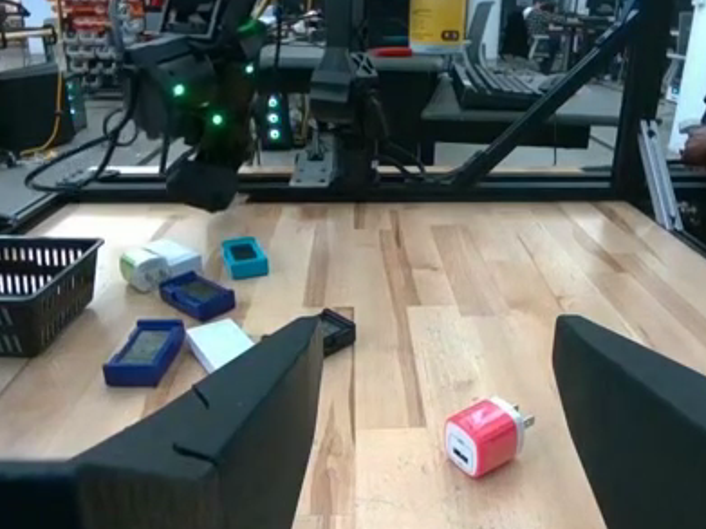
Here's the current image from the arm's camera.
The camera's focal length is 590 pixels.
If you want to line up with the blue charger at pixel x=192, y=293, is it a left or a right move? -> Left, judging by the image.
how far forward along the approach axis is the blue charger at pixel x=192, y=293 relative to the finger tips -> The blue charger at pixel x=192, y=293 is 13.4 inches ahead.
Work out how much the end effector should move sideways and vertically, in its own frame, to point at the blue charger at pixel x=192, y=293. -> Move 6.8 inches left and 6.1 inches down.
